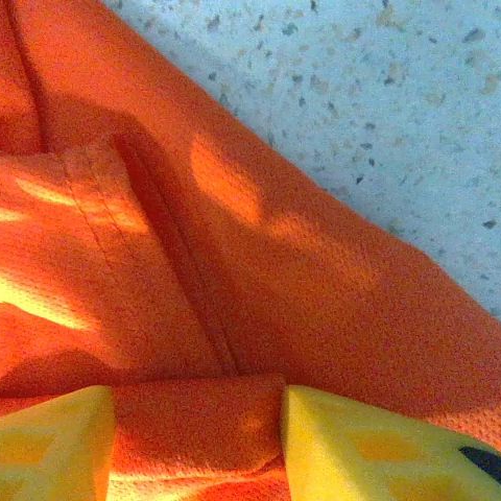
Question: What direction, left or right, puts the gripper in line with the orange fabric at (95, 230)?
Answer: left

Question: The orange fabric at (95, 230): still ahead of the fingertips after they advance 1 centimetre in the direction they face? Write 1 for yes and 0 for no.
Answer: 1

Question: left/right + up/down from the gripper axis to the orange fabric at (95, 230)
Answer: 2.4 cm to the left, 3.4 cm up

